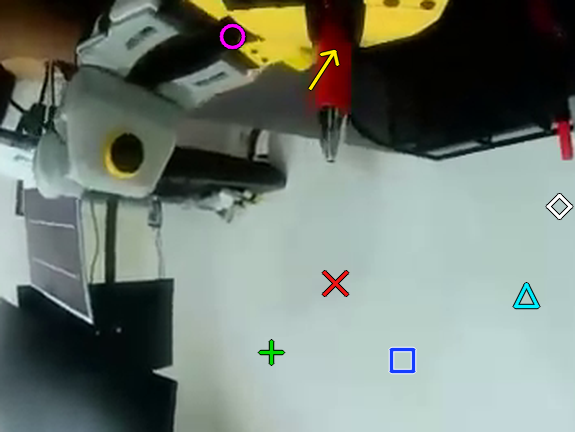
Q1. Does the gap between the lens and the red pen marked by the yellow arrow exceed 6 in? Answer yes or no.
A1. No

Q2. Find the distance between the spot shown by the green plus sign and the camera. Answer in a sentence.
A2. Looking through the camera, the spot shown by the green plus sign is about 51.0 in away.

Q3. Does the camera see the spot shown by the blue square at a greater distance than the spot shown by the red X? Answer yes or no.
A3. No

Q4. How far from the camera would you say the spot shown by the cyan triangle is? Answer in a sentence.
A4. Judging by eye, the spot shown by the cyan triangle is 18.1 in from the camera.

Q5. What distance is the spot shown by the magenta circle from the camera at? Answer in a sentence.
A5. From the lens, the spot shown by the magenta circle is about 6.2 in away.

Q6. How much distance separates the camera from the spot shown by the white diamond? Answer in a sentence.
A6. From the lens, the spot shown by the white diamond is about 16.4 in away.

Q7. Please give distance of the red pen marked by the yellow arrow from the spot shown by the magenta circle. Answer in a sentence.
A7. The estimated distance from the spot shown by the magenta circle to the red pen marked by the yellow arrow is 3.2 in.

